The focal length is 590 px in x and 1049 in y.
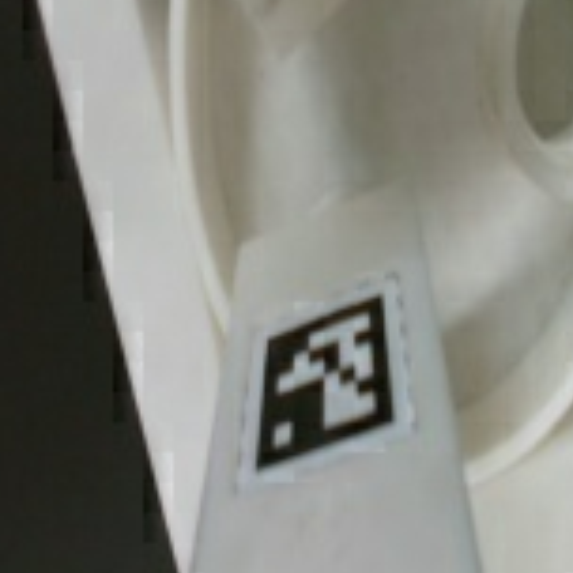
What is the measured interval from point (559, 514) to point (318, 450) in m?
0.074

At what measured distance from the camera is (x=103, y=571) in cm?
17.8

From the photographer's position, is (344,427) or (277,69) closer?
(344,427)

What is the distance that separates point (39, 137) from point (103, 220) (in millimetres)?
44

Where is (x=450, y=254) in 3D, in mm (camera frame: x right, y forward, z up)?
(39, 140, 4)

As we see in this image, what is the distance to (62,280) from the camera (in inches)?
6.63

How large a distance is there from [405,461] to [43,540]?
143 millimetres

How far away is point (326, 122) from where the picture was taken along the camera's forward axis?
14.1 centimetres

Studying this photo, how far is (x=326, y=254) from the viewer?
10.5 centimetres

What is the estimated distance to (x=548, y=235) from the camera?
0.444 feet

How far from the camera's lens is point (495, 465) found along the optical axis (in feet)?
0.406

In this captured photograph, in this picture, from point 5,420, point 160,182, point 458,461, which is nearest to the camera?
point 458,461

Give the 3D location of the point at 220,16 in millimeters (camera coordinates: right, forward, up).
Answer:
(-15, 138, 34)

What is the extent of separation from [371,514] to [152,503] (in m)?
0.118

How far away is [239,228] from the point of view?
14.4 centimetres

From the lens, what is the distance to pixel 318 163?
14.2 centimetres

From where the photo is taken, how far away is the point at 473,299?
140mm

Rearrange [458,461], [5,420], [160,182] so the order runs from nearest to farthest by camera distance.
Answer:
1. [458,461]
2. [160,182]
3. [5,420]

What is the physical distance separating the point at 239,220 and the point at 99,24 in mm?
38

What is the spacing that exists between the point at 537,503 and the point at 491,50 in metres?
0.055

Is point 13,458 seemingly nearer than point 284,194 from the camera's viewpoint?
No

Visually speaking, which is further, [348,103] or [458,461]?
[348,103]

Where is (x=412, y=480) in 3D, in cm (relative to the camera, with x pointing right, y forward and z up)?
(1.5, 6.8, -1.3)
